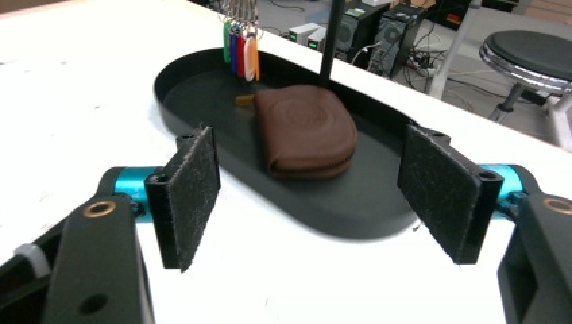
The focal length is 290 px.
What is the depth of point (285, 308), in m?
0.181
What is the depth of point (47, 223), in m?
0.209
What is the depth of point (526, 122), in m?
1.466
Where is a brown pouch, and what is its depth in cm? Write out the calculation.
Location: (306, 126)
Edges: (262, 139), (354, 124)
Apparent size = √((354 − 262)² + (139 − 124)²) = 93 px
Physical size ≈ 8.4 cm
Depth = focal length × physical size / apparent size = 290 × 8.4 / 93 = 26.2 cm
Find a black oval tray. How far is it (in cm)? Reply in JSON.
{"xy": [352, 205], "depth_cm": 23.8}
